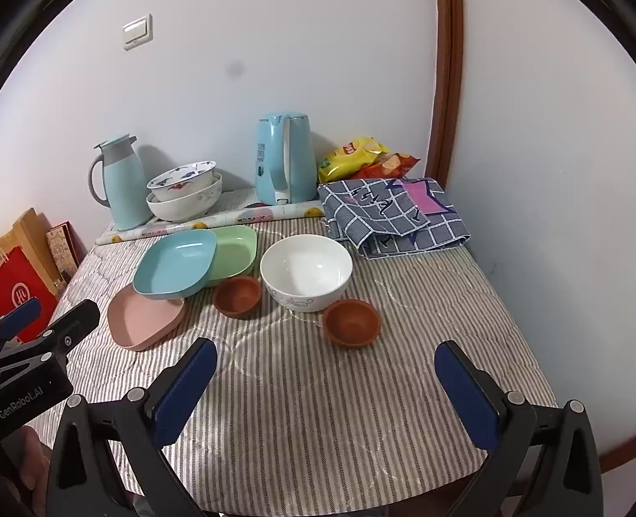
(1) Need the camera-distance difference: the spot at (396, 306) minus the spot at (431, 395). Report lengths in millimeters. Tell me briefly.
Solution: It's 107 millimetres deeper.
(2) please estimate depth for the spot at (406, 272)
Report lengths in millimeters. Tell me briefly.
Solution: Roughly 408 millimetres.
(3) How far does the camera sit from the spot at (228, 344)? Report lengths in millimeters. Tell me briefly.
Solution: Estimated at 309 millimetres.
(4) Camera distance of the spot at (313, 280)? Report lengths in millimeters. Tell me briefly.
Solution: 379 millimetres from the camera.
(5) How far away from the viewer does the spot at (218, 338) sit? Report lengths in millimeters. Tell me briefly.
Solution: 313 millimetres from the camera.
